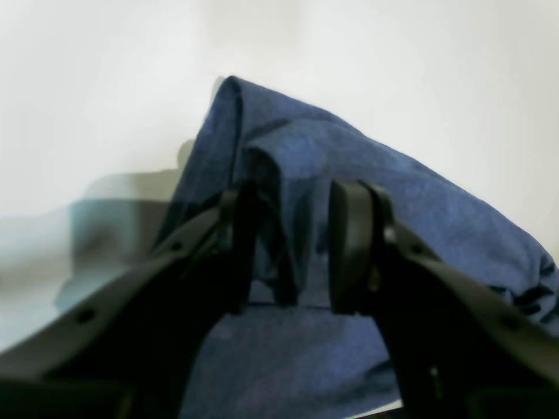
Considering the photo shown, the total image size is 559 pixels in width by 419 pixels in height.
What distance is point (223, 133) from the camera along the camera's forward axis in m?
0.130

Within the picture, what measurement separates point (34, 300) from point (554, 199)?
467 mm

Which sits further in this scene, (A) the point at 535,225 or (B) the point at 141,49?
(A) the point at 535,225

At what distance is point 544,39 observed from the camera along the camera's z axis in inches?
9.58

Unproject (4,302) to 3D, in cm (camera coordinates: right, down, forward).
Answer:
(-9.1, 3.1, 11.2)

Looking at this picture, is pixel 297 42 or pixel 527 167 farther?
pixel 527 167

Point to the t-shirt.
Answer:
(392,192)

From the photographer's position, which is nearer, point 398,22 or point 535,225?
point 398,22

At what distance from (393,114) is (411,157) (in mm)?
28

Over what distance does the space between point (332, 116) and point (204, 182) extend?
0.229 ft

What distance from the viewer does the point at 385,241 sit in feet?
0.273

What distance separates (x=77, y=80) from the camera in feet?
0.348

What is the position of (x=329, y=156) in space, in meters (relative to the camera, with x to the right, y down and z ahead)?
(0.023, -0.024, 0.143)

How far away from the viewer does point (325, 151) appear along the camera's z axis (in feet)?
0.465

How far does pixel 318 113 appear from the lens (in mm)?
149

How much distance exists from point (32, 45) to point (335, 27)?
11.5cm

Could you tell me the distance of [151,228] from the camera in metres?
0.129

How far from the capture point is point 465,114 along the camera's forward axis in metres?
0.213
